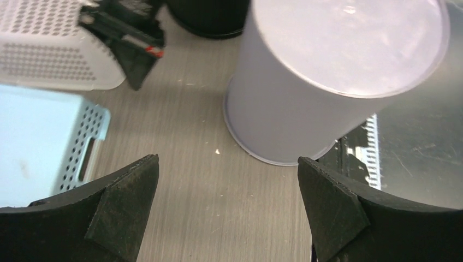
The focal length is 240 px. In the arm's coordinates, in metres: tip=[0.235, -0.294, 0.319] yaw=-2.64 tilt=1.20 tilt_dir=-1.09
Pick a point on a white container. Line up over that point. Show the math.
White container: at (334, 54)
Spot straight below the gripper: (221, 194)
Offset right in the image ~ 0.098 m
Offset up in the image ~ 0.105 m
Image right, in the arm's axes = (cos(yaw), sin(yaw)) = (cos(-2.64), sin(-2.64)) = (-0.877, -0.481)
Image up, in the arm's axes = (-sin(yaw), cos(yaw)) = (0.481, -0.877)
Move = offset right * image right + offset up * image up = 0.098 * (-0.877, -0.481) + 0.105 * (0.481, -0.877) = (-0.035, -0.139) m
Target = tip + move = (0.235, -0.294) + (-0.035, -0.139) = (0.200, -0.433) m
Distance to move = sqrt((-0.035)**2 + (-0.139)**2) = 0.143 m
Lined up before the move (within 0.02 m)? 0.143 >= 0.02, so no
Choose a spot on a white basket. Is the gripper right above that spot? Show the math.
White basket: at (53, 55)
Spot straight below the gripper: (221, 194)
Offset right in the image ~ -0.298 m
Offset up in the image ~ 0.227 m
Image right, in the arm's axes = (cos(yaw), sin(yaw)) = (cos(-2.64), sin(-2.64)) = (-0.877, -0.481)
Image up, in the arm's axes = (-sin(yaw), cos(yaw)) = (0.481, -0.877)
Move = offset right * image right + offset up * image up = -0.298 * (-0.877, -0.481) + 0.227 * (0.481, -0.877) = (0.371, -0.056) m
Target = tip + move = (0.235, -0.294) + (0.371, -0.056) = (0.606, -0.350) m
Distance to move = sqrt(0.371**2 + (-0.056)**2) = 0.375 m
Lined up (within 0.02 m)? 0.375 >= 0.02, so no
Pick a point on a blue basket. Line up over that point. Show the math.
Blue basket: at (53, 125)
Spot straight below the gripper: (221, 194)
Offset right in the image ~ -0.264 m
Offset up in the image ~ 0.095 m
Image right, in the arm's axes = (cos(yaw), sin(yaw)) = (cos(-2.64), sin(-2.64)) = (-0.877, -0.481)
Image up, in the arm's axes = (-sin(yaw), cos(yaw)) = (0.481, -0.877)
Move = offset right * image right + offset up * image up = -0.264 * (-0.877, -0.481) + 0.095 * (0.481, -0.877) = (0.277, 0.044) m
Target = tip + move = (0.235, -0.294) + (0.277, 0.044) = (0.512, -0.250) m
Distance to move = sqrt(0.277**2 + 0.044**2) = 0.280 m
Lined up before the move (within 0.02 m)? 0.280 >= 0.02, so no
